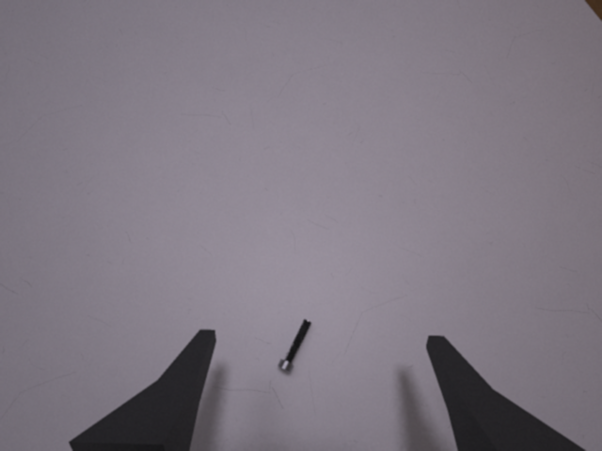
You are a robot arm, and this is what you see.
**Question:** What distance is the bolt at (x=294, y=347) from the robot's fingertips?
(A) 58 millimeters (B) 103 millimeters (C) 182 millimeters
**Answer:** (A)

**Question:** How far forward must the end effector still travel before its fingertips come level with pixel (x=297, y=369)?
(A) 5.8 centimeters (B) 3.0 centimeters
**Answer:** (B)

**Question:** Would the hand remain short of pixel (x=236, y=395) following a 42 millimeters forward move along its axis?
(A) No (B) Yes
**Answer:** (A)

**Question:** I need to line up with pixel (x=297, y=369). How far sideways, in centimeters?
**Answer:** 1.2 centimeters to the left

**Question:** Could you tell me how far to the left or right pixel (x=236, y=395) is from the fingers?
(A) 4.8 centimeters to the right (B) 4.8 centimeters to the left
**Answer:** (B)

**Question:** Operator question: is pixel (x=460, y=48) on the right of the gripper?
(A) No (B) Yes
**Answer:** (B)

